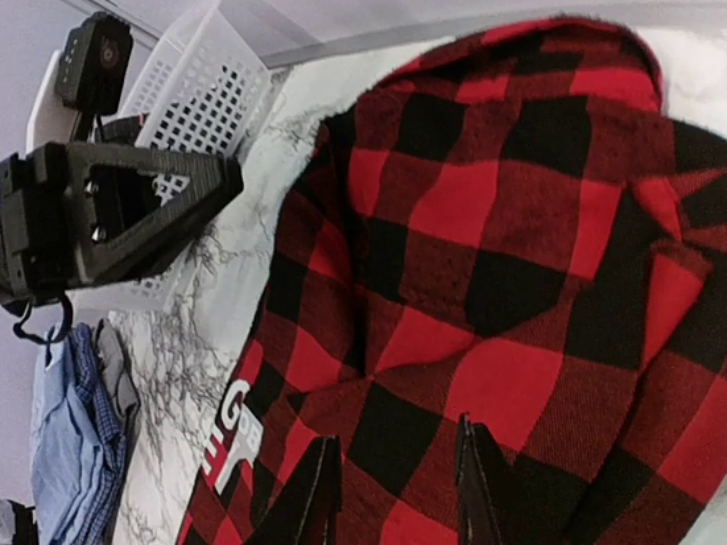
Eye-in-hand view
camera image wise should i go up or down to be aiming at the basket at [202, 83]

up

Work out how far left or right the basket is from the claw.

left: 16.3 centimetres

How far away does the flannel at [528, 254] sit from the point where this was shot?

17.8 centimetres

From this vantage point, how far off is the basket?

38.4 centimetres

